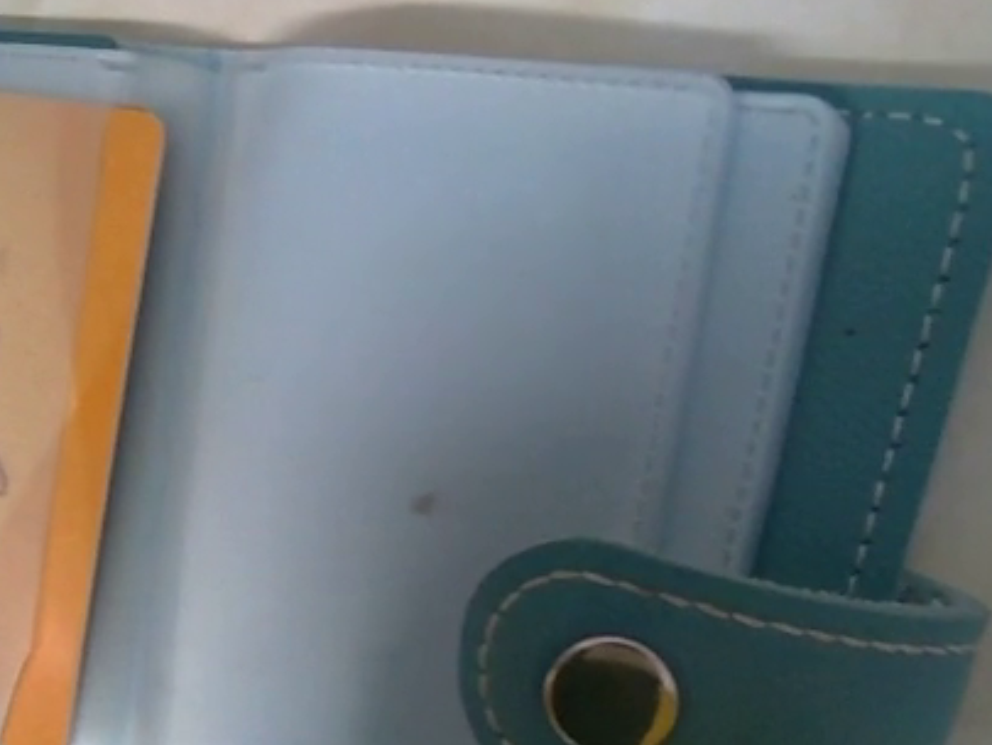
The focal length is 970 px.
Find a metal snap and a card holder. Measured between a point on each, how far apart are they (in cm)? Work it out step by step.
Metal snap: at (611, 697), depth ≈ 7.7 cm
Card holder: at (459, 378), depth ≈ 9.9 cm
Difference across the image ≈ 3.0 cm
Depth difference = 9.9 − 7.7 = 2.2 cm
Straight-line distance = √(difference across the image² + depth difference²) = √(3.0² + 2.2²) = 3.7 cm
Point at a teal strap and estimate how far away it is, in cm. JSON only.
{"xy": [728, 684], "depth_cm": 7.4}
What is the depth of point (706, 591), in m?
0.074
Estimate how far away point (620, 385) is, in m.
0.092
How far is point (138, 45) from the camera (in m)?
0.125
